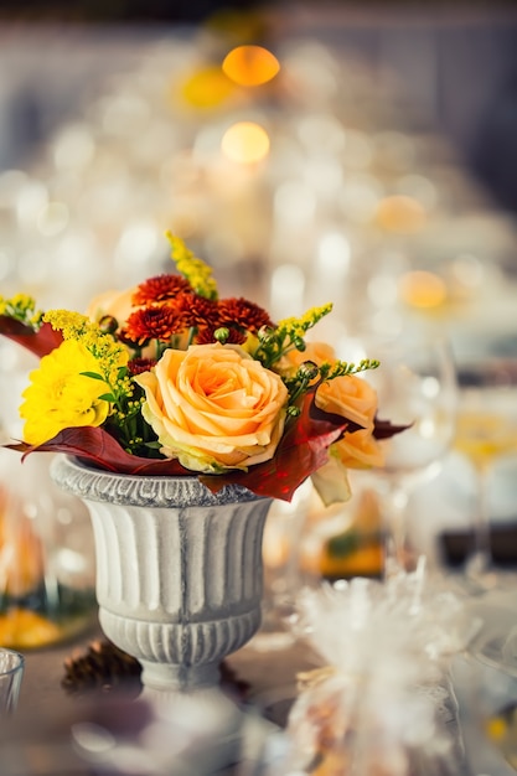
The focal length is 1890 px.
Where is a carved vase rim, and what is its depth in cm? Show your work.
Position in the image: (140, 487)
Edge pixels: (51, 475), (269, 500)
Span in pixels = √((269 - 51)² + (500 - 475)²) = 219 px
Physical span ≈ 10.8 cm
Distance from the camera = focal length × physical span / span in pixels = 1890 × 10.8 / 219 = 93.2 cm
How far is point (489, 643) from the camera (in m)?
1.07
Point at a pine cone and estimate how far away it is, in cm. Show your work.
Position in the image: (102, 671)
Edge pixels: (65, 671), (140, 670)
Span in pixels = √((140 - 65)² + (671 - 670)²) = 75 px
Physical span ≈ 4.1 cm
Distance from the camera = focal length × physical span / span in pixels = 1890 × 4.1 / 75 = 103.3 cm
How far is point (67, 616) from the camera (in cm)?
113.5
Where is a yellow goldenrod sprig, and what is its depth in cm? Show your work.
Position in the image: (288, 336)
Edge pixels: (256, 358), (331, 304)
Span in pixels = √((331 - 256)² + (358 - 304)²) = 92 px
Physical span ≈ 4.7 cm
Distance from the camera = focal length × physical span / span in pixels = 1890 × 4.7 / 92 = 96.6 cm
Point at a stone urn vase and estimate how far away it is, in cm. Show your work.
Position in the image: (172, 568)
Edge pixels: (128, 476), (217, 684)
Span in pixels = √((217 - 128)² + (684 - 476)²) = 226 px
Physical span ≈ 11.6 cm
Distance from the camera = focal length × physical span / span in pixels = 1890 × 11.6 / 226 = 97.0 cm
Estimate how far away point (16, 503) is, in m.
1.19
